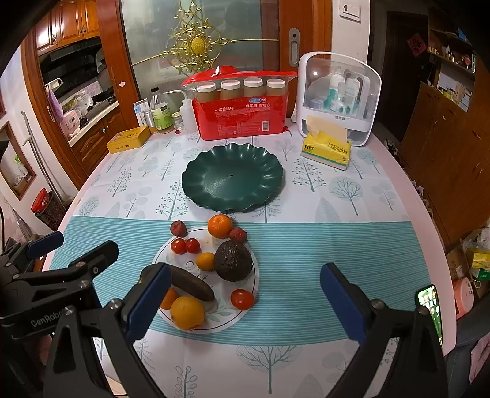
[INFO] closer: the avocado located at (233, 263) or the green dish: avocado
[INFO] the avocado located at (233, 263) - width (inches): 2.3
